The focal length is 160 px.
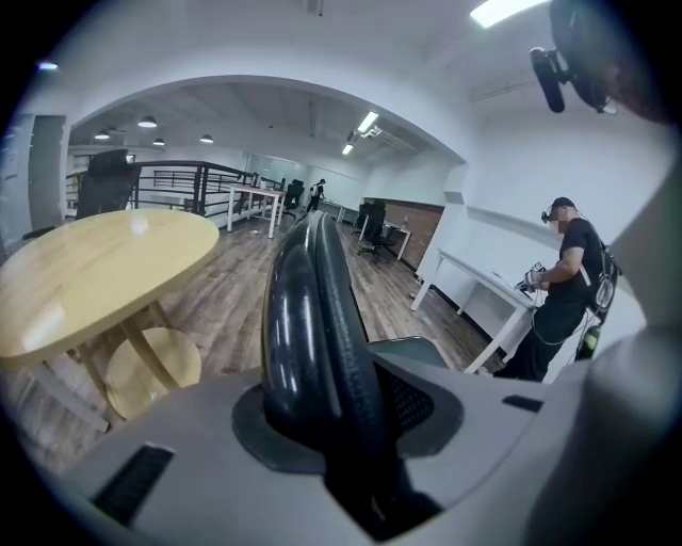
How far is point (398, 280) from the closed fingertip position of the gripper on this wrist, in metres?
2.69

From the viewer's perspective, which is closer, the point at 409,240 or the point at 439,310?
the point at 439,310

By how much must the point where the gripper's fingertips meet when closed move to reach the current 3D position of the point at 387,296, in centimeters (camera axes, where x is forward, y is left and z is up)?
(190.6, -56.3, -22.0)

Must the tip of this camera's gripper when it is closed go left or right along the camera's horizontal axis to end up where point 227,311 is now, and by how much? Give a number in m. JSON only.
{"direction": "left", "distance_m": 0.870}

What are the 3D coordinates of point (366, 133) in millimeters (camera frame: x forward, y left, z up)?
(3522, -630, 3860)

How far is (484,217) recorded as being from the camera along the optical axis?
1911mm

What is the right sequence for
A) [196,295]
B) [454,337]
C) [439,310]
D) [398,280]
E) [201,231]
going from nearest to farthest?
[201,231] < [196,295] < [454,337] < [439,310] < [398,280]

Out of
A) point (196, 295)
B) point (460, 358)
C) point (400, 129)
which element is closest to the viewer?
point (196, 295)

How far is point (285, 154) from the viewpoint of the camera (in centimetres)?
489.0

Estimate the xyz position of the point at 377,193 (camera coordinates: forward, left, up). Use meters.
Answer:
(5.387, -1.262, 2.974)

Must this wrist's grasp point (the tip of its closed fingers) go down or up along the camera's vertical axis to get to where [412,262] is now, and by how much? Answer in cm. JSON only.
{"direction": "up", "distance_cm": 33.9}

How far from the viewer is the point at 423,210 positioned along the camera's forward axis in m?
3.27

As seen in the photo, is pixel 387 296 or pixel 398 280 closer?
pixel 387 296

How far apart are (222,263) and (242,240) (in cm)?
87.4

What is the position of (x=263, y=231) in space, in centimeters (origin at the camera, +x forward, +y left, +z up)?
(293.3, 155.8, 86.4)

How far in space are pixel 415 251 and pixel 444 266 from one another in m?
0.95

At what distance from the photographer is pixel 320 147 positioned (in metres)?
5.06

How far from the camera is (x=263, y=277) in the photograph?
1.58 meters

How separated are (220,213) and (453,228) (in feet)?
13.50

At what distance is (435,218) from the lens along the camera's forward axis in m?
2.91

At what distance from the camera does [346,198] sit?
5880 mm

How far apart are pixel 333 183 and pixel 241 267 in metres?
5.32

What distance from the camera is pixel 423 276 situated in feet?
9.31

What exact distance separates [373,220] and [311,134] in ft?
15.64

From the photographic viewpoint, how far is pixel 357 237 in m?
4.99

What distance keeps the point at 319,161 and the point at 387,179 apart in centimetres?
262.1

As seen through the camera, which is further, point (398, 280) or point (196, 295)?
point (398, 280)
